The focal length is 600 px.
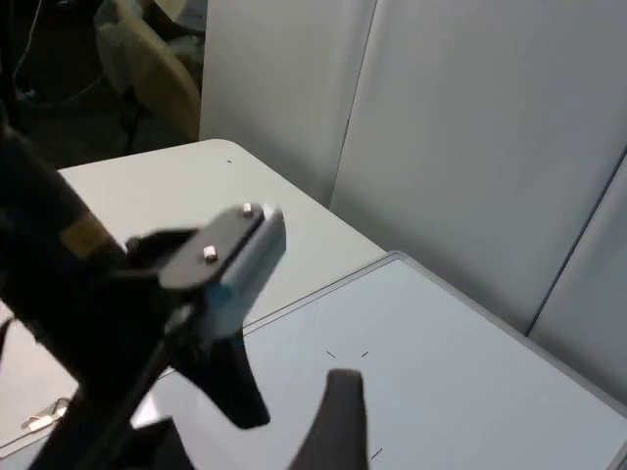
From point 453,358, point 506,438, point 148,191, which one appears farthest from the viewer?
point 148,191

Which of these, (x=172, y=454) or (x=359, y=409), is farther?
(x=172, y=454)

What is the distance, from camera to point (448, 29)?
2.533ft

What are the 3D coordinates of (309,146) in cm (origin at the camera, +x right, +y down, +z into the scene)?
(-0.6, -18.3, 103.3)

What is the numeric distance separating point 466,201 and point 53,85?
8.703ft

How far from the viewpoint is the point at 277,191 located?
0.981 meters

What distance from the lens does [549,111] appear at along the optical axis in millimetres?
702

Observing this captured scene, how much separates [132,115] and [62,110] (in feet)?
2.542

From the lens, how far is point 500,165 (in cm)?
76.8

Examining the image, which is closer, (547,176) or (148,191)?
(547,176)

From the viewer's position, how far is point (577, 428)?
2.187ft

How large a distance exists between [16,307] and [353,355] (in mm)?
482

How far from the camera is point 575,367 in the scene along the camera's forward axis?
0.768m

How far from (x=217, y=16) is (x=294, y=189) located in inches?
15.09

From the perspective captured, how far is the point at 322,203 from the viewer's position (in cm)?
104.6

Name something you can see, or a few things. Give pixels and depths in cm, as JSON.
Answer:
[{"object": "grey partition wall", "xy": [470, 147], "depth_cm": 79.4}]

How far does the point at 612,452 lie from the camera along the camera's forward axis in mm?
647

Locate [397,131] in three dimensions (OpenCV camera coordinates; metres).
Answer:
(0.124, -0.177, 0.878)
